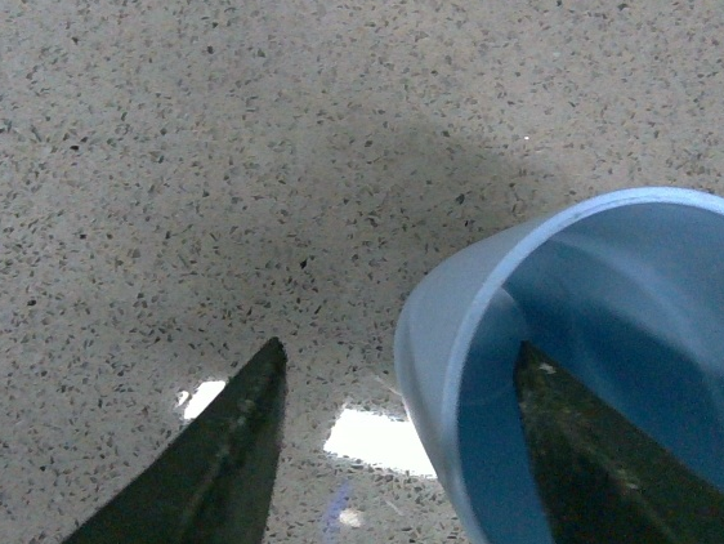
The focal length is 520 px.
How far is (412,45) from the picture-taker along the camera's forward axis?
0.629 ft

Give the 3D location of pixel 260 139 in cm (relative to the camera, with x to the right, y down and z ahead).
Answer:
(-3.6, -4.7, 18.2)

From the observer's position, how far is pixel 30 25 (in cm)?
17.2

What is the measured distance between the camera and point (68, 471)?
0.555 ft

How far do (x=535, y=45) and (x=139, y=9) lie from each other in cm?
14.8

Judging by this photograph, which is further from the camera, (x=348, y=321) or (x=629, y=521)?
(x=348, y=321)

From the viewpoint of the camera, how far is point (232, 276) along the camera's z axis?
17.9 centimetres

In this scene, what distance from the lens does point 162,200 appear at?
17.6 centimetres

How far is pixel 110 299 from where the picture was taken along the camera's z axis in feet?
0.56

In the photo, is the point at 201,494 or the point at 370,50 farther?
the point at 370,50

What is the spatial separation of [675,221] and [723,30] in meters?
0.17

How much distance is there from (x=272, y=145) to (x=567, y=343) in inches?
4.79

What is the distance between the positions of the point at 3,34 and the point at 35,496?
0.16 metres

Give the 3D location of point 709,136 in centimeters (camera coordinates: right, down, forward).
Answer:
(14.0, -5.5, 20.8)

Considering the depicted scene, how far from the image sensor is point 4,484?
166 millimetres

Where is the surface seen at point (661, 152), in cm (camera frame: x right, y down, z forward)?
(11.9, -4.7, 20.5)

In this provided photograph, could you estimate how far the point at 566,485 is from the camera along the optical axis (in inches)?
3.22

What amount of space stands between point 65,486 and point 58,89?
0.14m

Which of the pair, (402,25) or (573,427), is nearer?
(573,427)

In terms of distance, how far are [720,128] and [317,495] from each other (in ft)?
0.70

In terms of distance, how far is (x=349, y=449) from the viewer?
0.18 m
